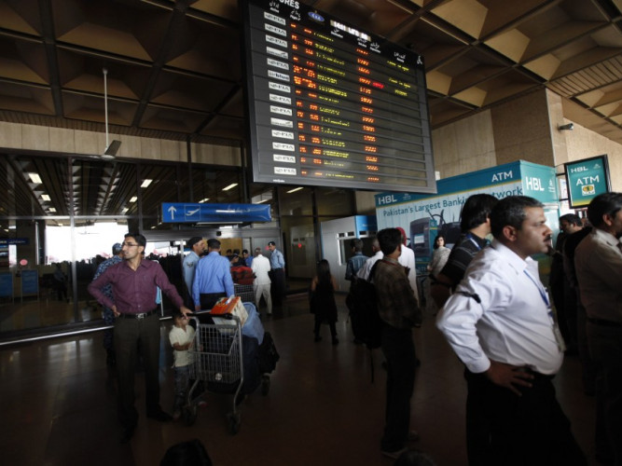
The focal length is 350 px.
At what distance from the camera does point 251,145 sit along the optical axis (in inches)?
131

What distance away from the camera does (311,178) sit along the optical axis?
3630mm

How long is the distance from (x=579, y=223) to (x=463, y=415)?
3.03 metres

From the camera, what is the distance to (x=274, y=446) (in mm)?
2848

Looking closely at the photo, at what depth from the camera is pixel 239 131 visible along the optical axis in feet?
30.2

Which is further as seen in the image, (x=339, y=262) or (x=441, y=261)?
(x=339, y=262)

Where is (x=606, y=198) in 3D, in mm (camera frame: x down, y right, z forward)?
(-227, 1971, 2256)

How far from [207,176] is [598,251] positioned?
9.44m

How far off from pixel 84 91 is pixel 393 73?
5522mm

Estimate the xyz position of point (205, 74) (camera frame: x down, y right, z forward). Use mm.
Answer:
(-2762, -1825, 6078)

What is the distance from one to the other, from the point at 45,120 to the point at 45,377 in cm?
564

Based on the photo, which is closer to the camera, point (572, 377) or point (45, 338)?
point (572, 377)

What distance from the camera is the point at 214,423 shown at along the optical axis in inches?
132

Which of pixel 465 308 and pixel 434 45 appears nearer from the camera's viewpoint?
pixel 465 308

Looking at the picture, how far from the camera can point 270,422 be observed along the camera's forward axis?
326 centimetres

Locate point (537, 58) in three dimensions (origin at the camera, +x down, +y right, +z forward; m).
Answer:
(-3.32, 4.30, 6.46)

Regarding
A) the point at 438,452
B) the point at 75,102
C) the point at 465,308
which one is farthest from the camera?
the point at 75,102

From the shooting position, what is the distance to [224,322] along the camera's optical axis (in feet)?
11.7

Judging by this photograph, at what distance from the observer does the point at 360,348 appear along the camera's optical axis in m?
5.28

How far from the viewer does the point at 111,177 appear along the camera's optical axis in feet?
30.4

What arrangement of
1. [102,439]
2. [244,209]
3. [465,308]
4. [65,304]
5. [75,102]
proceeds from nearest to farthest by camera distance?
[465,308], [102,439], [75,102], [244,209], [65,304]

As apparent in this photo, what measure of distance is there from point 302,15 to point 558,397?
477 centimetres

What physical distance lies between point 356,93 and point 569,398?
3910 mm
